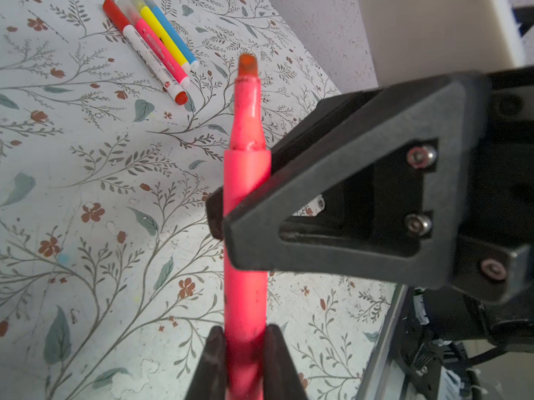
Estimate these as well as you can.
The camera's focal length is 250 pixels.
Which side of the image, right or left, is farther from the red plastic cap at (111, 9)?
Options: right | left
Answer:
right
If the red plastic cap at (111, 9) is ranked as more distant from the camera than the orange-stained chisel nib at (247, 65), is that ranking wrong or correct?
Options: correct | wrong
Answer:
correct
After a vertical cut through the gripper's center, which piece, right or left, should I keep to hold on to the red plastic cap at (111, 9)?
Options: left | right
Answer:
left
